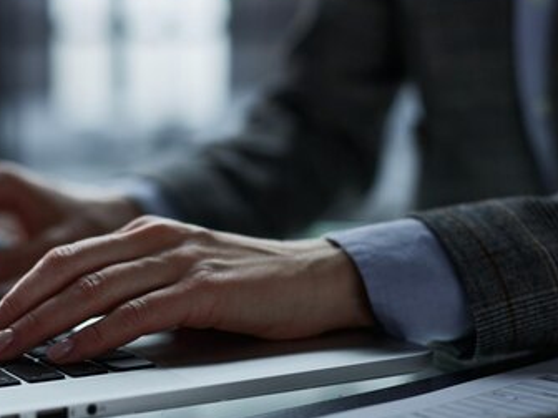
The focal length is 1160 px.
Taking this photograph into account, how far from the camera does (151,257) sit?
64cm

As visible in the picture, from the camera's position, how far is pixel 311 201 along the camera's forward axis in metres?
1.18

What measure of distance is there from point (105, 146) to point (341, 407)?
4.92 meters

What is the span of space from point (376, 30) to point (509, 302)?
66cm

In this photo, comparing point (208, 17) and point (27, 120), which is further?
point (27, 120)

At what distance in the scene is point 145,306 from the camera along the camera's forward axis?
23.7 inches

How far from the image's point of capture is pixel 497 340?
0.64 meters

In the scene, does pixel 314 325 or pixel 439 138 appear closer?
pixel 314 325

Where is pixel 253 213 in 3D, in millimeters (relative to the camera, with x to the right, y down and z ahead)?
(-24, 4, 1099)

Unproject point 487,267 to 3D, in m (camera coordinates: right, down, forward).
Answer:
(0.12, 0.03, 0.65)

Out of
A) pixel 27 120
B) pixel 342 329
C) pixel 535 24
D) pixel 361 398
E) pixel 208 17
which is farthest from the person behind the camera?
pixel 27 120

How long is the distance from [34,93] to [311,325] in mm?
6286

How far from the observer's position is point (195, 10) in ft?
16.7

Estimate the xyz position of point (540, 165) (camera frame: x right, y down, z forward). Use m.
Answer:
(0.26, -0.04, 1.17)

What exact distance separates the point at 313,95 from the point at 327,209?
12 cm

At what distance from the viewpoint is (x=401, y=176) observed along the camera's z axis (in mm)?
3511

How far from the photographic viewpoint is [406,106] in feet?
9.00

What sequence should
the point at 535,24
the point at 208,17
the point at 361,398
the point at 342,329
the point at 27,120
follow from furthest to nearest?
1. the point at 27,120
2. the point at 208,17
3. the point at 535,24
4. the point at 342,329
5. the point at 361,398

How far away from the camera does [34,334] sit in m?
0.59

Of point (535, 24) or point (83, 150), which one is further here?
point (83, 150)

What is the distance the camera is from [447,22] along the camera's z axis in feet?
3.85

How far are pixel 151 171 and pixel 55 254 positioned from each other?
42cm

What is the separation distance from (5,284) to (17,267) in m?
0.01
